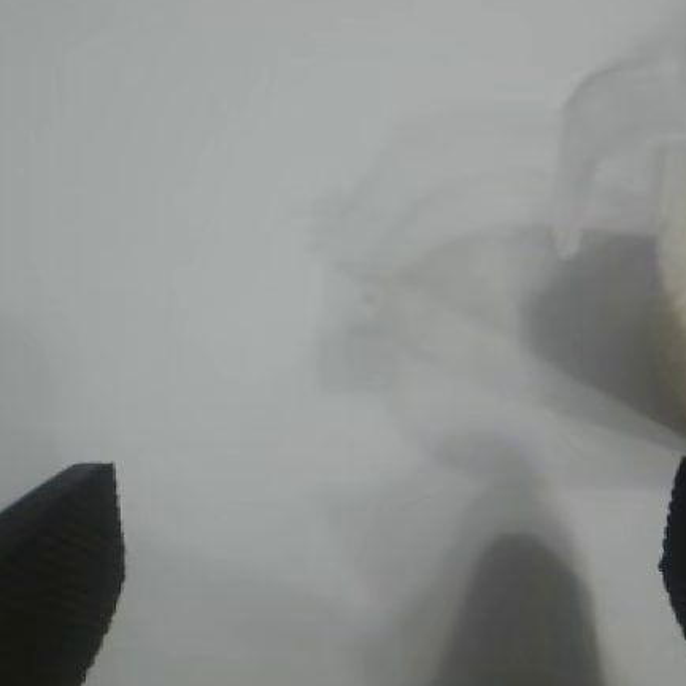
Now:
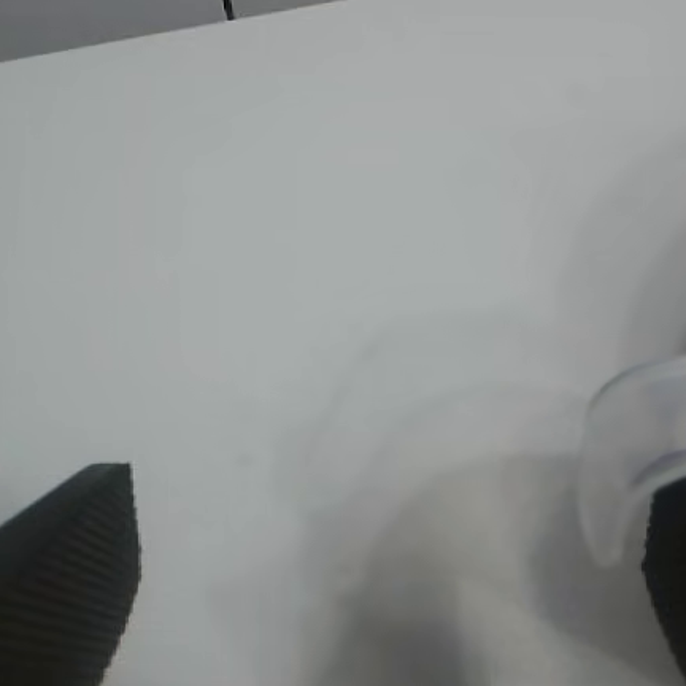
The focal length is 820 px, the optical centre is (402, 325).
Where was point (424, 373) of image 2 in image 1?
[474, 155]
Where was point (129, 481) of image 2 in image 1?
on the gripper
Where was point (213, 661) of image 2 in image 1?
[253, 364]
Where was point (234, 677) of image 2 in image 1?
[268, 378]
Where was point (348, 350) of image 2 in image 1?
[406, 130]
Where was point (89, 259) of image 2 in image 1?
[181, 38]
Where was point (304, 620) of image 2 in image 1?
[333, 342]
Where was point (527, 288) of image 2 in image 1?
[588, 85]
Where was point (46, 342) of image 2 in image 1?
[137, 106]
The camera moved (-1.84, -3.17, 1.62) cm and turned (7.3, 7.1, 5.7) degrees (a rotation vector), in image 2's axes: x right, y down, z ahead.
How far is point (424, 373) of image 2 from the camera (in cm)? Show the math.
Same point in image 1: (474, 155)
Lens distortion: small
With the camera's turn undone = (474, 155) rotated by (-7.3, -7.1, -5.7) degrees = (360, 261)
Disparity in y = 261 - 373 = -112 px
Pixels from centre = 261 - 325 = -64 px
Depth = (focal length * move down - pixels from centre * move ahead) / disparity = (820 * (-3.17) - (-64) * 1.62) / (-112) = (-2599.4 - (-103.68)) / (-112) = -2495.72 / (-112) = 22.3 cm
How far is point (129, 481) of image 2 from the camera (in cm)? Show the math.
Same point in image 1: it moves with the camera, so can't triangulate
Depth: about 12.0 cm
